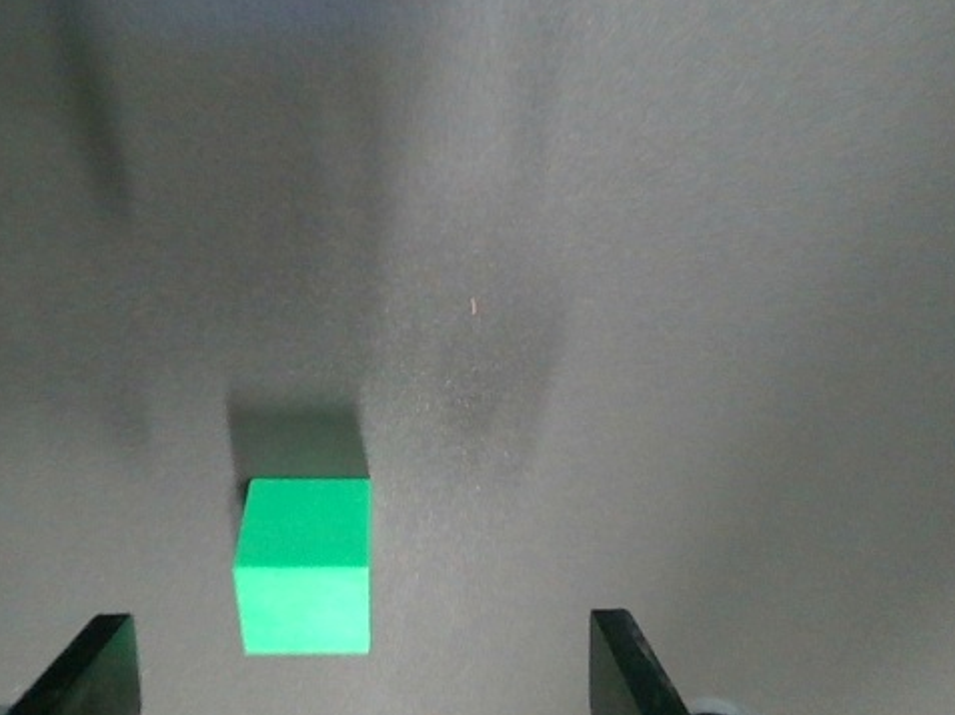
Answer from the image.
(1) Sideways and up-down adjustment to point the claw at the green cube? Measure in centimetres. Round it.
Solution: 2 cm left, 0 cm up.
